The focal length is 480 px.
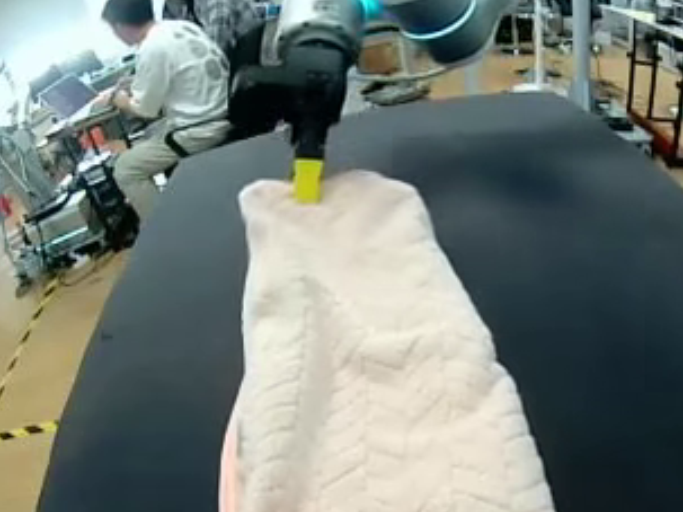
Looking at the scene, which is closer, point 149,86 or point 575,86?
point 149,86

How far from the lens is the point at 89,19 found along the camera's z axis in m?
4.042

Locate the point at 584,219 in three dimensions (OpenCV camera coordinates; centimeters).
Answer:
(24.4, -4.8, 44.4)

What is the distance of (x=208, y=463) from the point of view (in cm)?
30.4

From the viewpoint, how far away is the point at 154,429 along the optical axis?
341 millimetres

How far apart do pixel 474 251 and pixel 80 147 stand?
2967mm

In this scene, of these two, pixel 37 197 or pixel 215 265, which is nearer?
pixel 215 265

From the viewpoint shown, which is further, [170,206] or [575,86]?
[575,86]

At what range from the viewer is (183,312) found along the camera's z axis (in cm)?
45.5

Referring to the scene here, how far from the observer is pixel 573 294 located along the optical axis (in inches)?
14.22

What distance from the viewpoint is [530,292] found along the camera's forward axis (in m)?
0.373

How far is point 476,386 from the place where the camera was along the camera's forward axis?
258 mm

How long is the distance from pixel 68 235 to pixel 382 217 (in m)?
2.388

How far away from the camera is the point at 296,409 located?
0.269 meters

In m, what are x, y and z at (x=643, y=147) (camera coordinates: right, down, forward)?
(1.449, -0.628, 1.997)

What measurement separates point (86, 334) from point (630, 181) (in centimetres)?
196.4

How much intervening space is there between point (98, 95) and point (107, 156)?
1.241 ft

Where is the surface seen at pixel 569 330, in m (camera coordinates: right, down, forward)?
(0.173, 0.050, 0.332)

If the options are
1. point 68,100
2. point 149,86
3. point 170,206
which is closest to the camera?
point 170,206

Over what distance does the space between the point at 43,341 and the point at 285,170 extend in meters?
1.802

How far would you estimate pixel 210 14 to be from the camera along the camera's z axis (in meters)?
1.746

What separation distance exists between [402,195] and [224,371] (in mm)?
214

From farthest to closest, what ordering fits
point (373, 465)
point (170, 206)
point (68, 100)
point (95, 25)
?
point (95, 25)
point (68, 100)
point (170, 206)
point (373, 465)
